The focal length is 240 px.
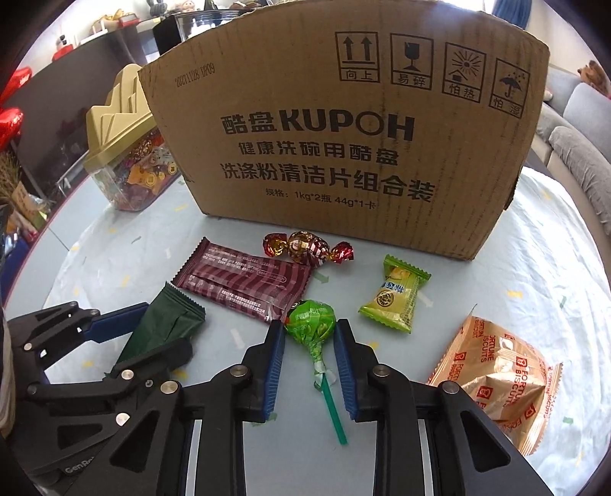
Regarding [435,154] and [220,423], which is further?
[435,154]

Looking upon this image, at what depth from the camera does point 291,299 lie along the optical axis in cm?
13.4

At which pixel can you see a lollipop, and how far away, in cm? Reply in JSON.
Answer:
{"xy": [311, 319], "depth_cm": 10.8}

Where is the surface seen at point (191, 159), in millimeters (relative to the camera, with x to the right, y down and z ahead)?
(-85, -74, 143)

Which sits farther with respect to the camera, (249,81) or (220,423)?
(249,81)

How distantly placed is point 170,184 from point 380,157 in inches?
10.72

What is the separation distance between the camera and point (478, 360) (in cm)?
7.8

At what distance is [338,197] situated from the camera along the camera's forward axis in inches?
5.25

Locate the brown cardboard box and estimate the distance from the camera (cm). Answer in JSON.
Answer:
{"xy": [344, 145], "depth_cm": 10.3}

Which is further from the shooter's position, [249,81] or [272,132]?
[272,132]

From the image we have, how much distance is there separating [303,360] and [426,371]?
0.219 ft

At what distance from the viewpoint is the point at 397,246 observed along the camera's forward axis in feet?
0.503

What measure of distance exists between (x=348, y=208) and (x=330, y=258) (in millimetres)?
32

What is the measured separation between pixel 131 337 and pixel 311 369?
0.405 feet

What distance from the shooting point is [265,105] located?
0.095 m

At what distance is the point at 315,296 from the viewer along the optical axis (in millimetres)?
140

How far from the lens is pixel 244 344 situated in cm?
12.8

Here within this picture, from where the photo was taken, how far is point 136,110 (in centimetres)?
18.0

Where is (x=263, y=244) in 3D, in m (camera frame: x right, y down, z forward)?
(-0.030, -0.012, 0.155)

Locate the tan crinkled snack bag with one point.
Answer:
[500,385]
